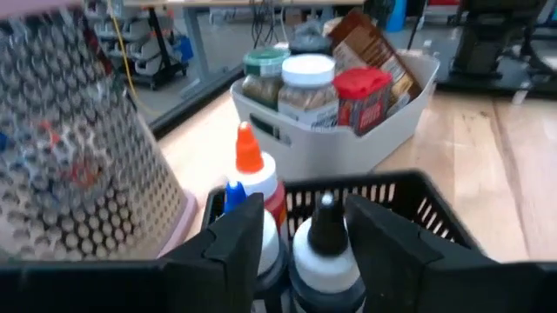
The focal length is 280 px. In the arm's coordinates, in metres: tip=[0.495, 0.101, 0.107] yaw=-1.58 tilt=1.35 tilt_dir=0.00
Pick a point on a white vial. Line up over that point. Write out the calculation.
White vial: pixel (325, 252)
Where the gripper would land: (306, 227)
Offset right in the image ≈ 0.007 m
Offset up in the image ≈ -0.007 m
Image right, in the arm's axes = (cos(yaw), sin(yaw)) = (cos(-1.58), sin(-1.58)) = (-0.009, -1.000)
Image up, in the arm's axes = (-sin(yaw), cos(yaw)) = (1.000, -0.009)
Move = offset right × image right + offset up × image up = 0.007 × (-0.009, -1.000) + (-0.007) × (1.000, -0.009) = (-0.007, -0.007) m
Target = tip + move = (0.495, 0.101) + (-0.007, -0.007) = (0.488, 0.094) m
Distance to move = √((-0.007)² + (-0.007)²) = 0.010 m
Lined up to begin with (within 0.02 m)? 0.010 < 0.02, so yes
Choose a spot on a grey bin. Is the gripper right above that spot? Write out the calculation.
Grey bin: pixel (314, 138)
Where the gripper would land: (306, 227)
Offset right in the image ≈ 0.014 m
Offset up in the image ≈ 0.110 m
Image right, in the arm's axes = (cos(yaw), sin(yaw)) = (cos(-1.58), sin(-1.58)) = (-0.009, -1.000)
Image up, in the arm's axes = (-sin(yaw), cos(yaw)) = (1.000, -0.009)
Move = offset right × image right + offset up × image up = 0.014 × (-0.009, -1.000) + 0.110 × (1.000, -0.009) = (0.110, -0.015) m
Target = tip + move = (0.495, 0.101) + (0.110, -0.015) = (0.605, 0.086) m
Distance to move = √(0.110² + (-0.015)²) = 0.111 m
Lined up (within 0.02 m)? 0.111 ≥ 0.02, so no
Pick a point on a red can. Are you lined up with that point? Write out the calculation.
Red can: pixel (361, 96)
Where the gripper would land: (306, 227)
Offset right in the image ≈ 0.061 m
Offset up in the image ≈ 0.159 m
Image right, in the arm's axes = (cos(yaw), sin(yaw)) = (cos(-1.58), sin(-1.58)) = (-0.009, -1.000)
Image up, in the arm's axes = (-sin(yaw), cos(yaw)) = (1.000, -0.009)
Move = offset right × image right + offset up × image up = 0.061 × (-0.009, -1.000) + 0.159 × (1.000, -0.009) = (0.158, -0.062) m
Target = tip + move = (0.495, 0.101) + (0.158, -0.062) = (0.653, 0.039) m
Distance to move = √(0.158² + (-0.062)²) = 0.170 m
Lined up (within 0.02 m)? 0.170 ≥ 0.02, so no
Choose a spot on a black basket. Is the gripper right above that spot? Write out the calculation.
Black basket: pixel (418, 202)
Where the gripper would land: (306, 227)
Offset right in the image ≈ 0.083 m
Offset up in the image ≈ 0.068 m
Image right, in the arm's axes = (cos(yaw), sin(yaw)) = (cos(-1.58), sin(-1.58)) = (-0.009, -1.000)
Image up, in the arm's axes = (-sin(yaw), cos(yaw)) = (1.000, -0.009)
Move = offset right × image right + offset up × image up = 0.083 × (-0.009, -1.000) + 0.068 × (1.000, -0.009) = (0.067, -0.084) m
Target = tip + move = (0.495, 0.101) + (0.067, -0.084) = (0.562, 0.017) m
Distance to move = √(0.067² + (-0.084)²) = 0.107 m
Lined up (within 0.02 m)? 0.107 ≥ 0.02, so no
